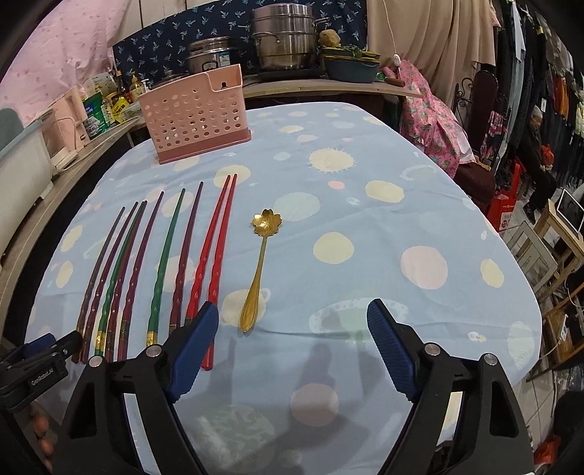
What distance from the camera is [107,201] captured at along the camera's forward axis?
30.1 centimetres

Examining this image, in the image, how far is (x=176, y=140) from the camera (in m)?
0.335

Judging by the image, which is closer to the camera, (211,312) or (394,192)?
(211,312)

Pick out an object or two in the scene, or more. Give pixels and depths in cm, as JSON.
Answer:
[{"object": "bench", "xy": [401, 182], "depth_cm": 25.4}]

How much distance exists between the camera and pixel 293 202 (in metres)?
0.242

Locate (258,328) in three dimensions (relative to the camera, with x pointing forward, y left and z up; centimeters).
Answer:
(15.4, 2.5, -5.9)

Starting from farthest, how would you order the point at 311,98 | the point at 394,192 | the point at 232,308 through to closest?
the point at 311,98 > the point at 394,192 > the point at 232,308

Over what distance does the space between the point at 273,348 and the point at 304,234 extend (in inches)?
4.22

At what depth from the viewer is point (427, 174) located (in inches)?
10.51

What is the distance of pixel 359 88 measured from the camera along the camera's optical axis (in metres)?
0.622

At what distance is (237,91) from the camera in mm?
304

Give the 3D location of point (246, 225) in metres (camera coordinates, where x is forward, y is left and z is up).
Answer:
(0.225, 0.047, 0.021)

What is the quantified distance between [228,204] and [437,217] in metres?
0.236

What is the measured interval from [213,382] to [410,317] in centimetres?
14.9

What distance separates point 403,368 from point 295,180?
0.241 m

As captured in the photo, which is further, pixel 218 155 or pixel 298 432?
pixel 218 155

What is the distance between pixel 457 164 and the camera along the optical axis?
764 mm

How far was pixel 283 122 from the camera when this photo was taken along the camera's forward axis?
0.424 m
